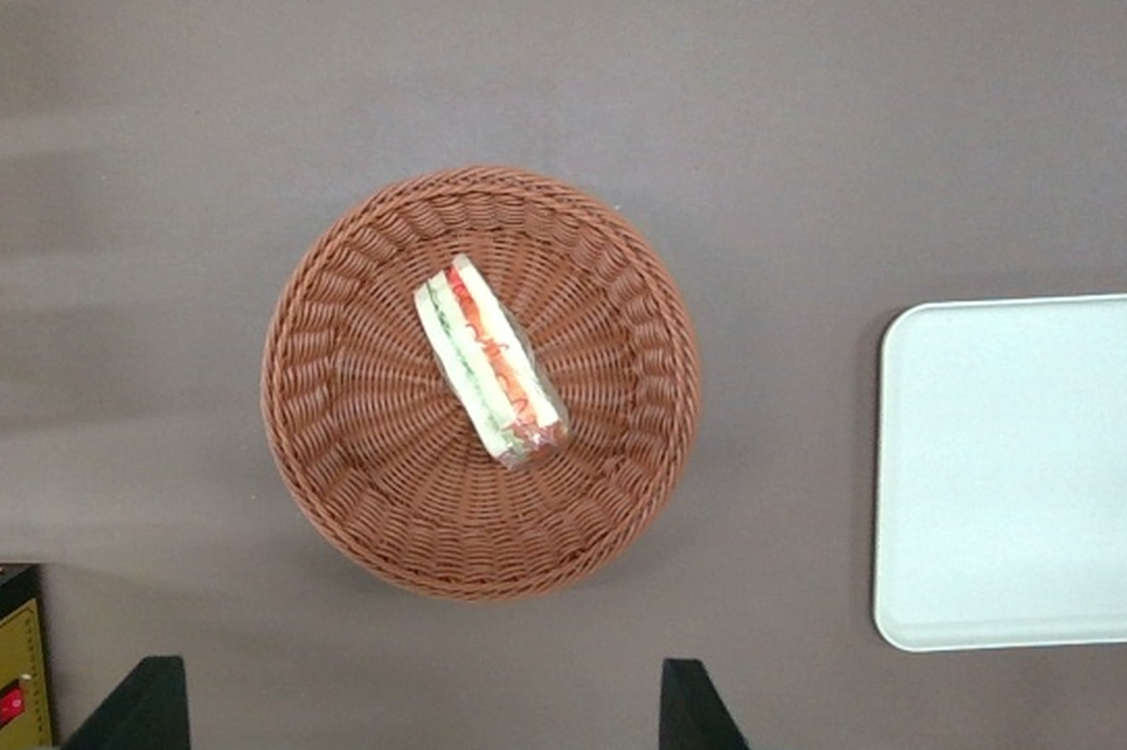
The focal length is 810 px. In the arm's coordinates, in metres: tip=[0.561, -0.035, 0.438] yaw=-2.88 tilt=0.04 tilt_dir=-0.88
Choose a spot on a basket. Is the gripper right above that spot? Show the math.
Basket: at (342, 424)
Where the gripper would land: (475, 432)
Gap right in the image: about -0.101 m
Gap up in the image: about -0.010 m
Image right, in the arm's axes = (cos(yaw), sin(yaw)) = (cos(-2.88), sin(-2.88)) = (-0.966, -0.259)
Image up, in the arm's axes = (-sin(yaw), cos(yaw)) = (0.259, -0.966)
Move = gap right * image right + gap up * image up = -0.101 * (-0.966, -0.259) + (-0.010) * (0.259, -0.966) = (0.095, 0.036) m
New position = tip + move = (0.561, -0.035) + (0.095, 0.036) = (0.656, 0.001) m
Length of the move = sqrt(0.095^2 + 0.036^2) = 0.102 m
Lined up (within 0.02 m)? 0.102 >= 0.02, so no
